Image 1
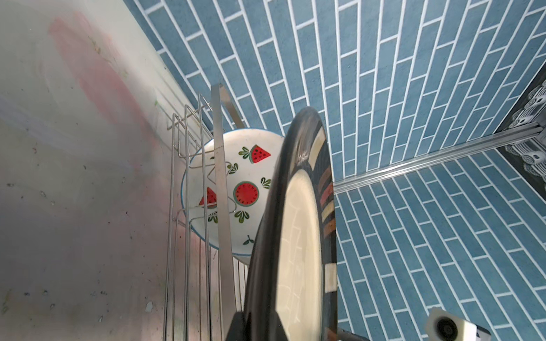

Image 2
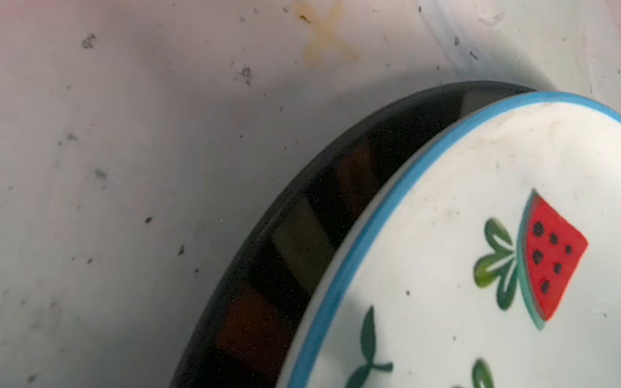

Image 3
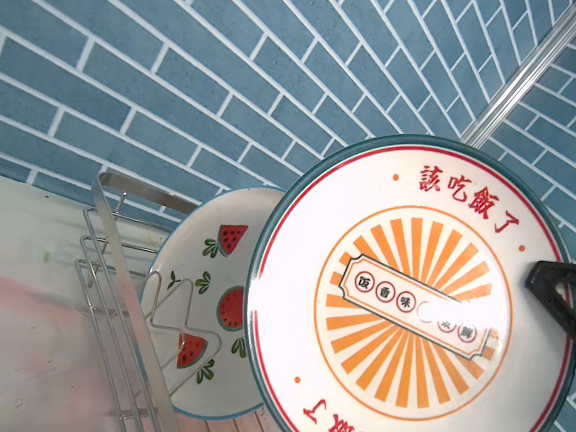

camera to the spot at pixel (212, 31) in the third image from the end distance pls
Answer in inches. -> 17.9 inches.
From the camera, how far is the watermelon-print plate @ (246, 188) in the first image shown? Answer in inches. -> 14.4 inches.
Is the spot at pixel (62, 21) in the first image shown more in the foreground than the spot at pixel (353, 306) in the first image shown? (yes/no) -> Yes.
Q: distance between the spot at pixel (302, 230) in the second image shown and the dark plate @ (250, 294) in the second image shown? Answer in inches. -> 0.6 inches.
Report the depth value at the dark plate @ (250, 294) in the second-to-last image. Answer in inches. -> 4.1 inches.
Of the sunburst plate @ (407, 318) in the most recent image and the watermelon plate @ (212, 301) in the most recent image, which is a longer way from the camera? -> The watermelon plate.
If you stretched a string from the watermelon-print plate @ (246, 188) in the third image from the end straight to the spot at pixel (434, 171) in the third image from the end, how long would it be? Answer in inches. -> 30.8 inches.
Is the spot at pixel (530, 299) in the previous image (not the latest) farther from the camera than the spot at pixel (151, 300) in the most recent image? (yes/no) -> No.
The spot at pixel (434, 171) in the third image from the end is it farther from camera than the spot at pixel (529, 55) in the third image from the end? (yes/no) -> Yes.
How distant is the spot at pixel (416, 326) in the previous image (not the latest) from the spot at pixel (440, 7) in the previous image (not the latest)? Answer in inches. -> 4.0 inches.
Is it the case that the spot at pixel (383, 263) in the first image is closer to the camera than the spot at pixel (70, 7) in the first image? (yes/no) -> No.
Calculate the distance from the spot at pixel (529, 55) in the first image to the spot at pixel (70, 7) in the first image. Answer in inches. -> 35.9 inches.
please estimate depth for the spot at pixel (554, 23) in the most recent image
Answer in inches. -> 29.4 inches.
